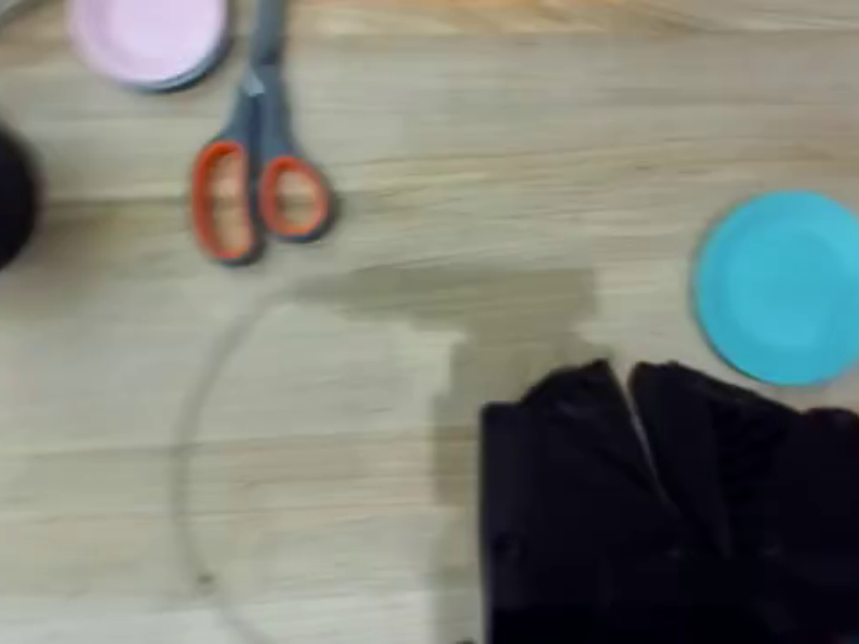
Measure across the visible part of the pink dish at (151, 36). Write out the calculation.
True size ~ 8.0 cm
Edge pixels: (77, 46), (228, 46)
Size in pixels = 228 - 77 = 151 px
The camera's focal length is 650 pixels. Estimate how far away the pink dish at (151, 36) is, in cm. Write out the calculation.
Depth = focal length * true size / size in pixels = 650 * 8.0 / 151 = 34.4 cm
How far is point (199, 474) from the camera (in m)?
0.365
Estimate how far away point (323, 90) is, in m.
0.380
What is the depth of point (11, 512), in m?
0.357
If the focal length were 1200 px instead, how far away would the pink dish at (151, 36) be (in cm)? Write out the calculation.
Depth = focal length * true size / size in pixels = 1200 * 8.0 / 151 = 63.6 cm
